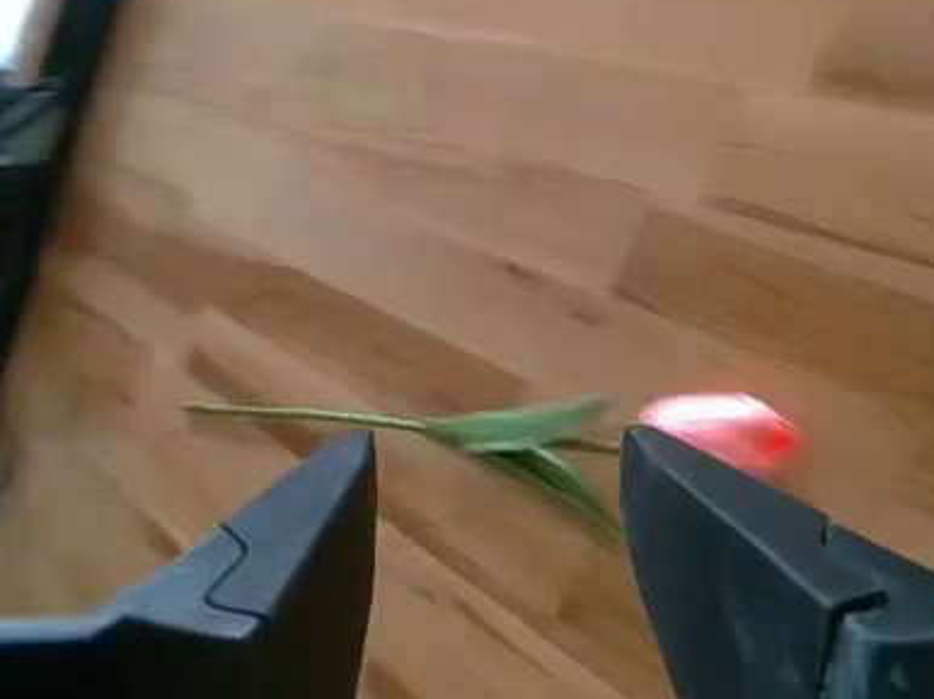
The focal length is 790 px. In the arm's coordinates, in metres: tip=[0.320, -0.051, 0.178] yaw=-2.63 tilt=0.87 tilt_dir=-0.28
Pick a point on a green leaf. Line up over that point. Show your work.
Green leaf: at (504, 431)
Where the gripper would land: (850, 481)
Gap right in the picture ≈ -0.123 m
Gap up in the picture ≈ 0.021 m
Picture right, in the arm's axes = (cos(yaw), sin(yaw)) = (cos(-2.63), sin(-2.63)) = (-0.872, -0.490)
Picture up, in the arm's axes = (-sin(yaw), cos(yaw)) = (0.490, -0.872)
Move = gap right × picture right + gap up × picture up = -0.123 × (-0.872, -0.490) + 0.021 × (0.490, -0.872) = (0.118, 0.042) m
Goal = tip + move = (0.320, -0.051) + (0.118, 0.042) = (0.438, -0.009) m
Distance to move = √(0.118² + 0.042²) = 0.125 m
Lined up already (within 0.02 m)? 0.125 ≥ 0.02, so no
